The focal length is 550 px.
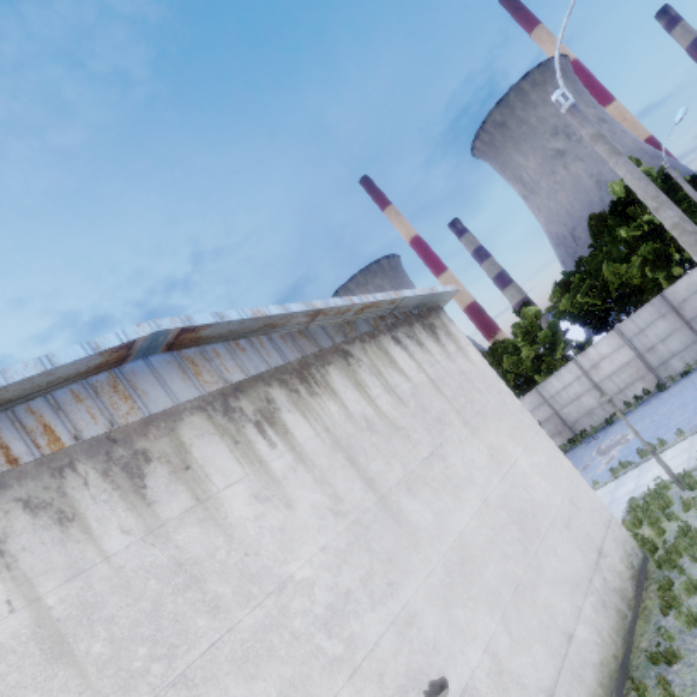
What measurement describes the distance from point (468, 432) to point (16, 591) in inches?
319

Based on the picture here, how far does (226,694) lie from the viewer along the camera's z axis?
227 inches

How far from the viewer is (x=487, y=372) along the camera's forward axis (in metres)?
13.3

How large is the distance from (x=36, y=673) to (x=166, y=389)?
3.48m

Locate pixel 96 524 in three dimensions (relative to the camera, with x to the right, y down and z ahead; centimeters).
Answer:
(-263, 188, 613)

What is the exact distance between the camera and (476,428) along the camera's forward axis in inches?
453

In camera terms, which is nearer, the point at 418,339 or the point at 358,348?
the point at 358,348

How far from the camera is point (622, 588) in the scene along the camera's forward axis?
11014 millimetres

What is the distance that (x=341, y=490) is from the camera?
328 inches

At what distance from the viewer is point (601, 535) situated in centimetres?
1183

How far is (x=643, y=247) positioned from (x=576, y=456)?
11.4 m

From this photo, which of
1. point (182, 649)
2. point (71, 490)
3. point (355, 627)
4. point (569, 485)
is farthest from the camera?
point (569, 485)

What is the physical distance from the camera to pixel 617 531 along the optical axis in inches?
485

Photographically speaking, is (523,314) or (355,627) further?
(523,314)

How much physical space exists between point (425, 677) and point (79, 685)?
4.16m

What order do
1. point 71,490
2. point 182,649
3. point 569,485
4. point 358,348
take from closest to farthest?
point 182,649 < point 71,490 < point 358,348 < point 569,485

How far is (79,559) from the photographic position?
5.83 metres

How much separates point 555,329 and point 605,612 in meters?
23.6

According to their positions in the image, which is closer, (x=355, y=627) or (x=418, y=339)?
(x=355, y=627)

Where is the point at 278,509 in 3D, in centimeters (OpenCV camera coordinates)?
(-90, 217, 750)

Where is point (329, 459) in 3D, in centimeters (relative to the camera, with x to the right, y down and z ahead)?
(-25, 173, 857)

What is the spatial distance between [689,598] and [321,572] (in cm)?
768

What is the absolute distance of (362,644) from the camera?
22.8ft
